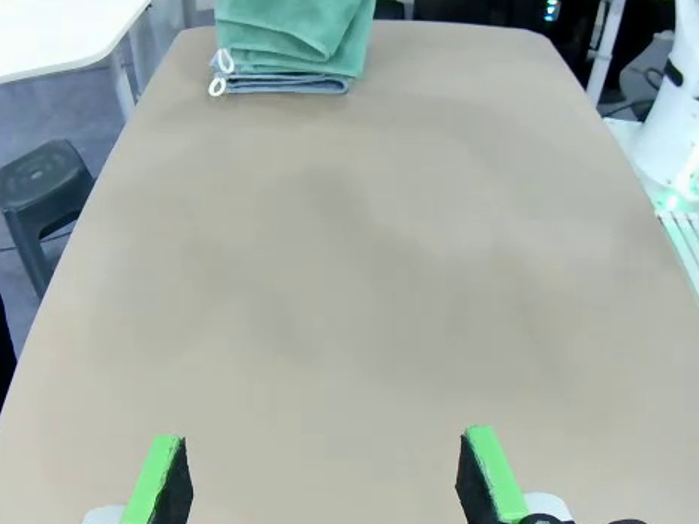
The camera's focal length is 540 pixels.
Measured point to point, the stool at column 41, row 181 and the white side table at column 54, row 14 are 49 centimetres apart.
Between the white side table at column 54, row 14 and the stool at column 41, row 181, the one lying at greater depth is the stool.
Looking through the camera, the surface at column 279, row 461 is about 34 centimetres away.
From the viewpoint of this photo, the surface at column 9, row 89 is 257 centimetres away.
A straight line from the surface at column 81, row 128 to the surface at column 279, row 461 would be 236 centimetres long.
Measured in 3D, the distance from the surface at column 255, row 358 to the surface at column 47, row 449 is 17 centimetres.
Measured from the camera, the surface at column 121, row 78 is 111 centimetres away.
